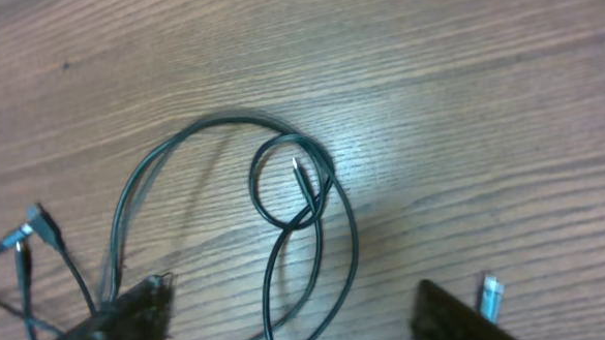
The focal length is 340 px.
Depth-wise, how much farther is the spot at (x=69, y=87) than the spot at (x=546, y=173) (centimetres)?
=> ~6 cm
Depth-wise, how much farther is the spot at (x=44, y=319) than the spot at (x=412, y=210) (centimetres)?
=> ~4 cm
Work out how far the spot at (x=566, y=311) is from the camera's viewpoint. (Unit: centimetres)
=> ~23 cm
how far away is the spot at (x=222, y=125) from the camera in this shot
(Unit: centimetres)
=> ~28 cm
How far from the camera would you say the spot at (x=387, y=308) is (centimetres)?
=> ~25 cm
